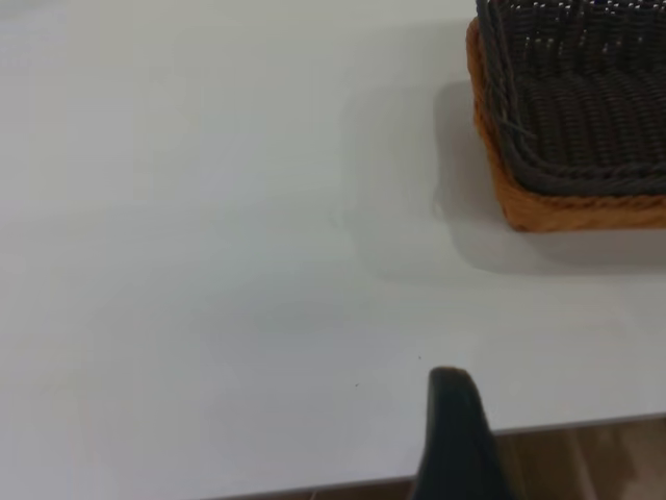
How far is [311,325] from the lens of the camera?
49.3 cm

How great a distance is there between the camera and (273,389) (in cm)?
46.9

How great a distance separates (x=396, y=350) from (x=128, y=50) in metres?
0.39

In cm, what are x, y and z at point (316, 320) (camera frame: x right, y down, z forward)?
(-1.8, 4.9, 49.5)

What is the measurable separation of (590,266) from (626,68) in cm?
18.4

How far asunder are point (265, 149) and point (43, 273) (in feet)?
0.69

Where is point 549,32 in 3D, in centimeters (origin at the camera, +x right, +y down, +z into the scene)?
(18.1, -19.5, 55.7)

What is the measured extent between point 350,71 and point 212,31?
14.2 centimetres

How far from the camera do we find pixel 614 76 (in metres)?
0.56

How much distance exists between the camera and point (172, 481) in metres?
0.44

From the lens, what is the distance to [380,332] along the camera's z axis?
1.618 feet

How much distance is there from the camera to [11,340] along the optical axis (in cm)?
48.1

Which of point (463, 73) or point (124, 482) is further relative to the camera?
point (463, 73)

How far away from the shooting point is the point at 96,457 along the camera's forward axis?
1.458 ft

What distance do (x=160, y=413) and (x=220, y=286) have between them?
105 mm

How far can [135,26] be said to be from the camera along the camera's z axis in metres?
0.63

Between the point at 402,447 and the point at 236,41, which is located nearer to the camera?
the point at 402,447

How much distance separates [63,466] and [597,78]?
52.0cm

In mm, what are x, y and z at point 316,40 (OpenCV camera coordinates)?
(-23, -214, 630)

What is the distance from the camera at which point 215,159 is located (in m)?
0.56
